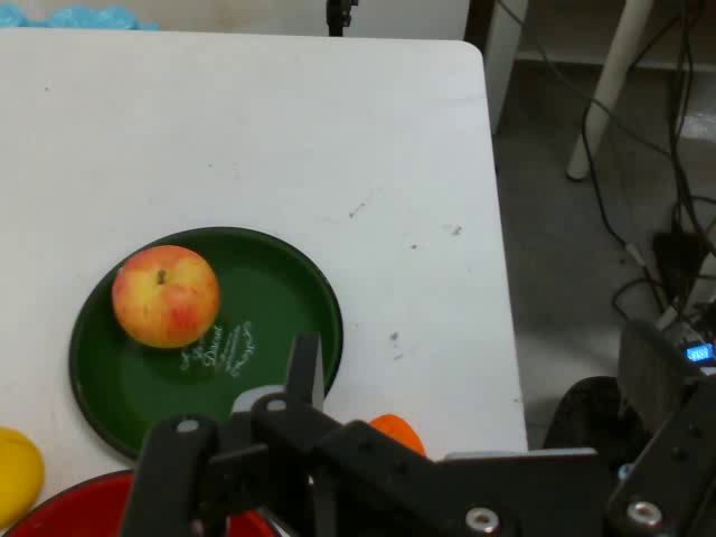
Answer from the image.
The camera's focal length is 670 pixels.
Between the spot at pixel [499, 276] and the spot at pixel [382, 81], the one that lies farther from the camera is the spot at pixel [382, 81].
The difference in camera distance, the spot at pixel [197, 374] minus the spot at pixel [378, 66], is -229 mm.
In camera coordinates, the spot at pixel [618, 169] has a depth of 1572 mm.
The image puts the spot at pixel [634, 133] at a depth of 1631 mm.
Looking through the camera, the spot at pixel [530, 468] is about 115 mm away.
